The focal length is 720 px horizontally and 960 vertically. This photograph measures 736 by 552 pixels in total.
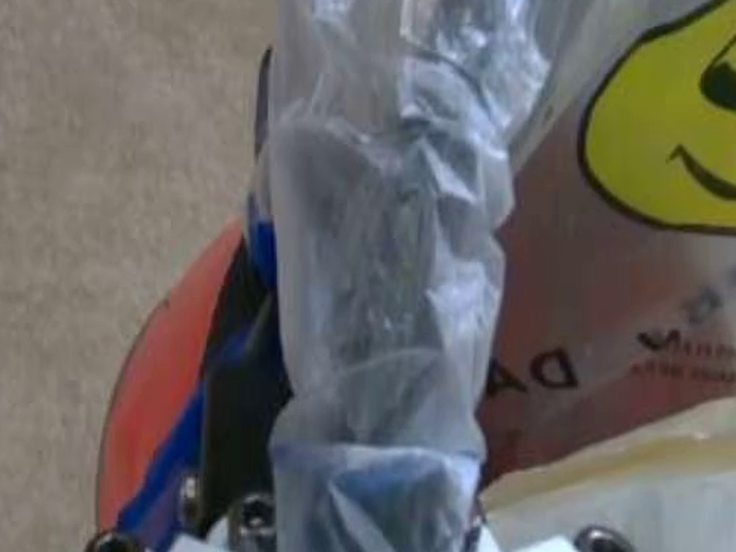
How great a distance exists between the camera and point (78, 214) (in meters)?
0.540

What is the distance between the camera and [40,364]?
1.559 feet

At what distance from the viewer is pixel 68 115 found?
57.1cm

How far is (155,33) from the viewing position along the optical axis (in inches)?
25.86

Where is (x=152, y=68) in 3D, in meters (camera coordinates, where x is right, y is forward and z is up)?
(-0.194, 0.638, 0.140)

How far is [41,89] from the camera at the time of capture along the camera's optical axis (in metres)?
0.566

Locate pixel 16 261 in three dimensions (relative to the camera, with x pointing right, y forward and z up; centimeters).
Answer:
(-25.6, 49.7, 0.9)

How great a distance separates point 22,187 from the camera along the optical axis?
1.713 ft

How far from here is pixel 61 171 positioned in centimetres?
54.6

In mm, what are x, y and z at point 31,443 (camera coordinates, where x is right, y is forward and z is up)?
(-225, 451, -84)

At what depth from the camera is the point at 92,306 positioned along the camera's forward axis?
514mm

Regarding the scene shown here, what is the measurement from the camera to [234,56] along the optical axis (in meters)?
0.698
